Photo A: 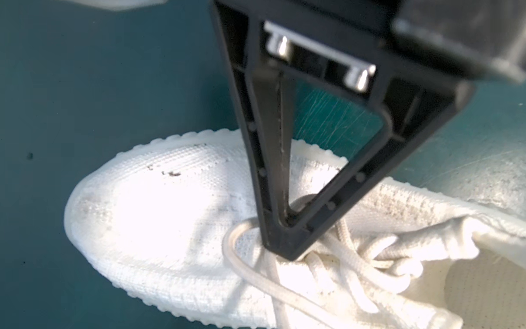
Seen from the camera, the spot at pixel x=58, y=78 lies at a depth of 7.7 inches.
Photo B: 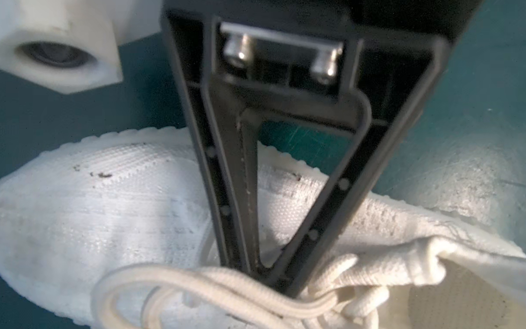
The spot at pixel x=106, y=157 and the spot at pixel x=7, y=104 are 3.4 inches apart.
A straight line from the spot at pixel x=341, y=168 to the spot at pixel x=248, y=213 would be 1.2 inches long.
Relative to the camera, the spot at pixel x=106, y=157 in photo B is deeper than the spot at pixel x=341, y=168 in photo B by 2.1 inches.
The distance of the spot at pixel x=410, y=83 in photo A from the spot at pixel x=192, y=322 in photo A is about 6.1 inches.
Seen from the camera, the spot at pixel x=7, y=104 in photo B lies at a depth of 6.7 inches.
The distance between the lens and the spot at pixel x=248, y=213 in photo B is 3.3 inches.
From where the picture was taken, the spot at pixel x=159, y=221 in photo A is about 5.5 inches away.
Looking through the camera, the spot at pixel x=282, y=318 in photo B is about 3.1 inches away.
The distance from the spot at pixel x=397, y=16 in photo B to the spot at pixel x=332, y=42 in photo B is 0.5 inches.
